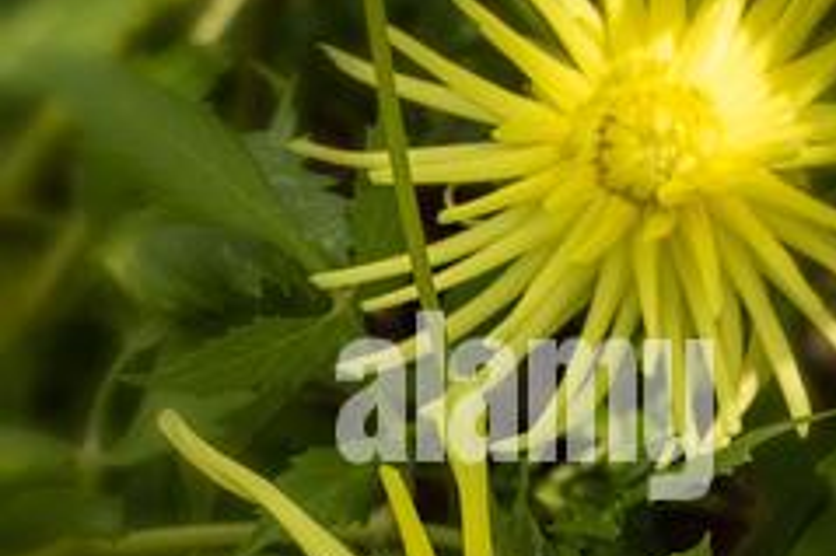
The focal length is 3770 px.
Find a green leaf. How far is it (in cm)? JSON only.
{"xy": [176, 155], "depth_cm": 71.6}
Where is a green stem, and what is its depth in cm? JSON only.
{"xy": [383, 54], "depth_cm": 65.9}
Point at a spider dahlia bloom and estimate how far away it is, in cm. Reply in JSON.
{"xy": [655, 141], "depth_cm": 72.3}
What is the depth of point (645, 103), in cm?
72.7
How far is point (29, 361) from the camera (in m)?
0.85
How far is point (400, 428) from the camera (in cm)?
72.6
